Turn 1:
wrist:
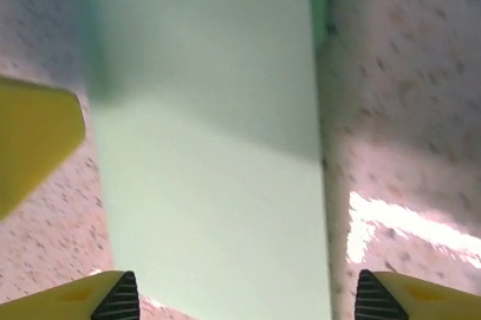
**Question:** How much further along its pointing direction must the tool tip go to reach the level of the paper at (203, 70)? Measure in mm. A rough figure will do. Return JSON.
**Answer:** {"estimate_mm": 62}

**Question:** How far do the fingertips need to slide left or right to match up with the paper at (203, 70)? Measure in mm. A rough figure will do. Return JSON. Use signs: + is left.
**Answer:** {"left_mm": 13}

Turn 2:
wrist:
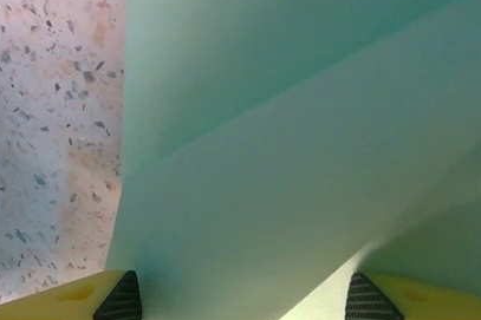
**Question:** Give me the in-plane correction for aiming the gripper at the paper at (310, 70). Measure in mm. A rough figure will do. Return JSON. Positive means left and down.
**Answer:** {"left_mm": -11, "down_mm": -45}

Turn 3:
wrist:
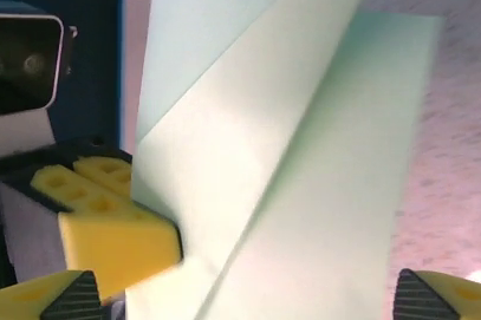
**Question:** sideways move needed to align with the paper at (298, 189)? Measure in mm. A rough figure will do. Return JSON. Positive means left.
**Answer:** {"left_mm": -15}

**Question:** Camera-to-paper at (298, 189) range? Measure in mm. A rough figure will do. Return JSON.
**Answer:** {"estimate_mm": 137}

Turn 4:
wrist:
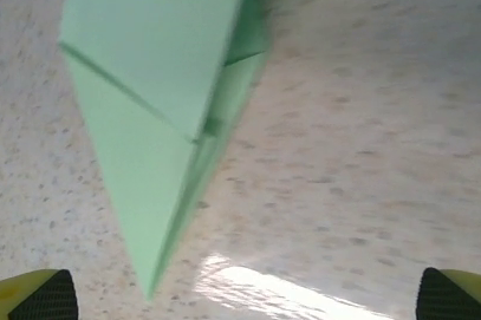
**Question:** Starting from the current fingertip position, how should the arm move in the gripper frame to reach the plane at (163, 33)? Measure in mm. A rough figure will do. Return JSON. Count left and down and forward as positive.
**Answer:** {"left_mm": 33, "down_mm": -21, "forward_mm": 117}

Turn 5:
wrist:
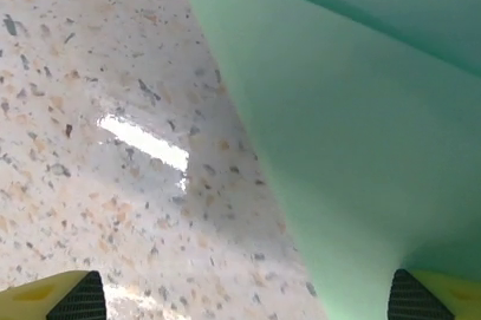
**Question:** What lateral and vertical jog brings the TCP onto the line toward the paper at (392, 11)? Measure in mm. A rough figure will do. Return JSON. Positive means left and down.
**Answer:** {"left_mm": -26, "down_mm": -53}

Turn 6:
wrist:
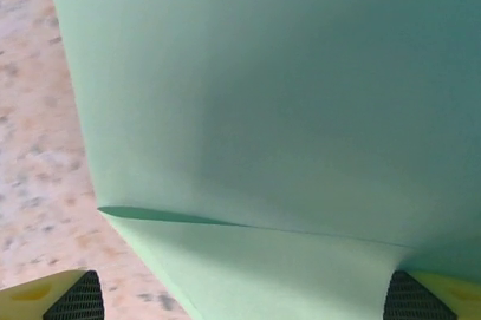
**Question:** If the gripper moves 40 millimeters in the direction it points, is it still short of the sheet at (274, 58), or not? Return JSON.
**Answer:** {"estimate": false}

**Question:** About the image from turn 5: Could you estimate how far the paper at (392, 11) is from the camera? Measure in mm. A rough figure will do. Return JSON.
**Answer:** {"estimate_mm": 84}

